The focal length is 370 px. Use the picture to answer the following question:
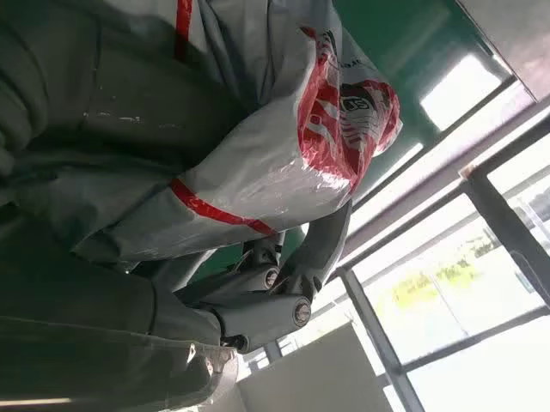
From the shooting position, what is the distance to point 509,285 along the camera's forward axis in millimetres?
1942

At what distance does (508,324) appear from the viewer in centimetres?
189.7

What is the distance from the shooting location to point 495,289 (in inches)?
77.75

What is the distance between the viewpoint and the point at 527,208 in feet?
6.65

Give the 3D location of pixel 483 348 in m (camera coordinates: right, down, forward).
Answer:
(1.127, 0.770, 1.978)

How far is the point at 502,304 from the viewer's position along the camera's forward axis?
194.1 cm

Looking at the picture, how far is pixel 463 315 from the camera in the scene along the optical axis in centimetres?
204.7

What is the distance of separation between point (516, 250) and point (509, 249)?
0.03 m

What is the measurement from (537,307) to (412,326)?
2.133 ft

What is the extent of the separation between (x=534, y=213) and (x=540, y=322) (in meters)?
0.57

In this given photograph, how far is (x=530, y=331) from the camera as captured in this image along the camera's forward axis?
74.07 inches

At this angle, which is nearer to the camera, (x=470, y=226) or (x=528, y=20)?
(x=528, y=20)

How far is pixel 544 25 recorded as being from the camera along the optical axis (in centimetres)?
40.6

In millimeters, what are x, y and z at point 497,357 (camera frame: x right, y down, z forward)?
(1176, 804, 1934)

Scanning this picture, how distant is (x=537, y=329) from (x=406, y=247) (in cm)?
76.6

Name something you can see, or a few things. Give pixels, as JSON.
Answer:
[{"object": "package", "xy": [271, 164]}]
